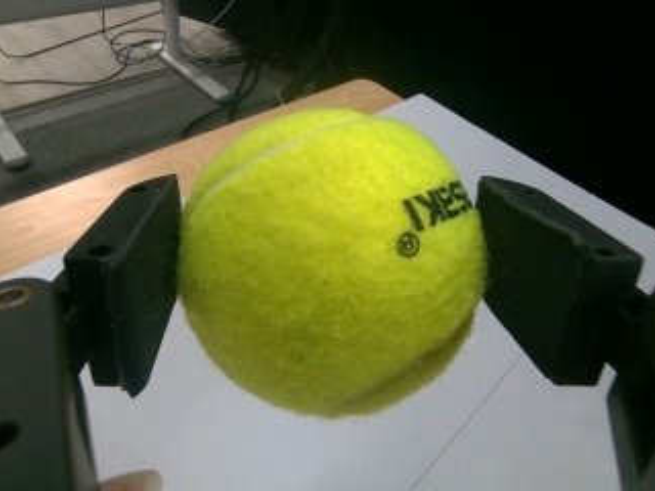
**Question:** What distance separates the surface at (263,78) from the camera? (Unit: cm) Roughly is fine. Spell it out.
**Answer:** one hundred ninety-one centimetres

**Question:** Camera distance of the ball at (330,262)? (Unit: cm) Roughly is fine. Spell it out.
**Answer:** eight centimetres

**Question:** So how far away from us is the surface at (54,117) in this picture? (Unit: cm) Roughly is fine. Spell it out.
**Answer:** one hundred forty-seven centimetres

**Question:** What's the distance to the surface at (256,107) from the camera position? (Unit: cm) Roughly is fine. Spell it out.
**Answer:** one hundred seventy-three centimetres

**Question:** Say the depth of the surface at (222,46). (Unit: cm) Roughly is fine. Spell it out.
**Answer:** two hundred four centimetres

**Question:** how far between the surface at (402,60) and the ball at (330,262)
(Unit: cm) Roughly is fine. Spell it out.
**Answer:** one hundred fifty-five centimetres

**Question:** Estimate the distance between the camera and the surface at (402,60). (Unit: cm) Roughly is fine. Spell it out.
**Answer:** one hundred forty-nine centimetres

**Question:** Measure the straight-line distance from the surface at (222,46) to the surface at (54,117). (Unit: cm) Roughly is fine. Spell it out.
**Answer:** eighty-eight centimetres

